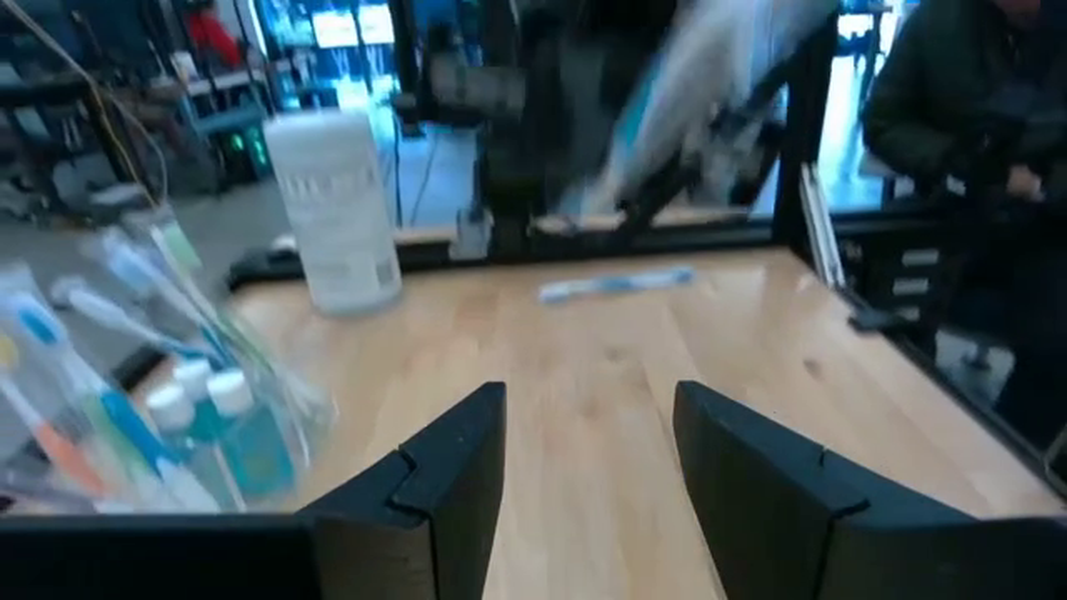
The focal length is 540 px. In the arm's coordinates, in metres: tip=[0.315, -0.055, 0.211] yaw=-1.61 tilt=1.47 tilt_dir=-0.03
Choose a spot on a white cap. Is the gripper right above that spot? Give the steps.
White cap: at (227, 385)
Where the gripper would land: below the image
Offset right in the image ≈ -0.219 m
Offset up in the image ≈ 0.198 m
Image right, in the arm's axes = (cos(yaw), sin(yaw)) = (cos(-1.61), sin(-1.61)) = (-0.039, -0.999)
Image up, in the arm's axes = (-sin(yaw), cos(yaw)) = (0.999, -0.039)
Move = offset right × image right + offset up × image up = -0.219 × (-0.039, -0.999) + 0.198 × (0.999, -0.039) = (0.206, 0.211) m
Target = tip + move = (0.315, -0.055) + (0.206, 0.211) = (0.521, 0.156) m
Length of the move = √(0.206² + 0.211²) = 0.295 m
Lined up (within 0.02 m)? 0.295 ≥ 0.02, so no
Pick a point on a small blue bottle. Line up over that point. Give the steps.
Small blue bottle: at (254, 442)
Where the gripper would land: below the image
Offset right in the image ≈ -0.209 m
Offset up in the image ≈ 0.188 m
Image right, in the arm's axes = (cos(yaw), sin(yaw)) = (cos(-1.61), sin(-1.61)) = (-0.039, -0.999)
Image up, in the arm's axes = (-sin(yaw), cos(yaw)) = (0.999, -0.039)
Move = offset right × image right + offset up × image up = -0.209 × (-0.039, -0.999) + 0.188 × (0.999, -0.039) = (0.196, 0.201) m
Target = tip + move = (0.315, -0.055) + (0.196, 0.201) = (0.511, 0.146) m
Length of the move = √(0.196² + 0.201²) = 0.281 m
Lined up to begin with (within 0.02 m)? 0.281 ≥ 0.02, so no
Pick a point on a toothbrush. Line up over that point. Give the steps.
Toothbrush: at (69, 459)
Where the gripper would land: below the image
Offset right in the image ≈ -0.279 m
Offset up in the image ≈ 0.138 m
Image right, in the arm's axes = (cos(yaw), sin(yaw)) = (cos(-1.61), sin(-1.61)) = (-0.039, -0.999)
Image up, in the arm's axes = (-sin(yaw), cos(yaw)) = (0.999, -0.039)
Move = offset right × image right + offset up × image up = -0.279 × (-0.039, -0.999) + 0.138 × (0.999, -0.039) = (0.149, 0.273) m
Target = tip + move = (0.315, -0.055) + (0.149, 0.273) = (0.464, 0.218) m
Length of the move = √(0.149² + 0.273²) = 0.311 m
Lined up to begin with (within 0.02 m)? 0.311 ≥ 0.02, so no
